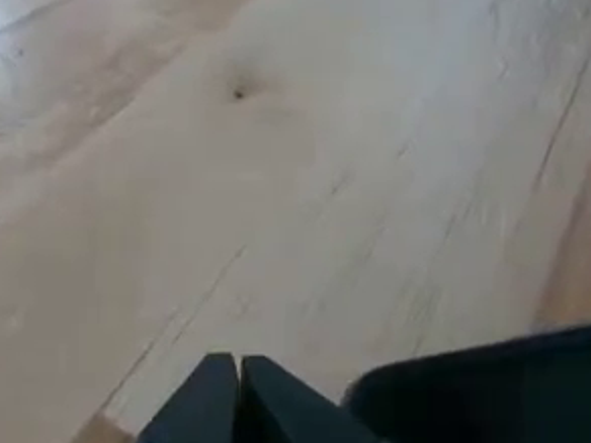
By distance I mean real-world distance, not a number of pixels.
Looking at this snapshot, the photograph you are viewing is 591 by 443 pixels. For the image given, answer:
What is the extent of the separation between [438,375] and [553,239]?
0.186 feet

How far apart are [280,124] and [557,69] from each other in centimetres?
8.4

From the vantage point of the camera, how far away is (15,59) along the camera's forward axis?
0.17 metres

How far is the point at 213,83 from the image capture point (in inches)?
7.03

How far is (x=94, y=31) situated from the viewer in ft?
0.61

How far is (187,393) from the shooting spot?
0.283ft

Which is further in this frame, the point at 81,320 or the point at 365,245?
the point at 365,245

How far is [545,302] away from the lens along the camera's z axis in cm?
14.9

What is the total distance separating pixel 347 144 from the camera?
0.17 m

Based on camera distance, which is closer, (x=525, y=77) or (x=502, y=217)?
(x=502, y=217)

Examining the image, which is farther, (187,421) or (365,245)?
(365,245)

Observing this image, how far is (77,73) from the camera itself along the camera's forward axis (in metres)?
0.17

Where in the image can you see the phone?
(573,409)

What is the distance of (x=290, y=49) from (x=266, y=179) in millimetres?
52

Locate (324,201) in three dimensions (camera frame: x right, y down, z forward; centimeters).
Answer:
(0.6, -0.4, 15.7)

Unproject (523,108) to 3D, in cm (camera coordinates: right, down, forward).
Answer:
(5.8, -2.9, 18.9)

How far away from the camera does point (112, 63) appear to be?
0.585ft

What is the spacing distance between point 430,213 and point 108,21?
0.11 m
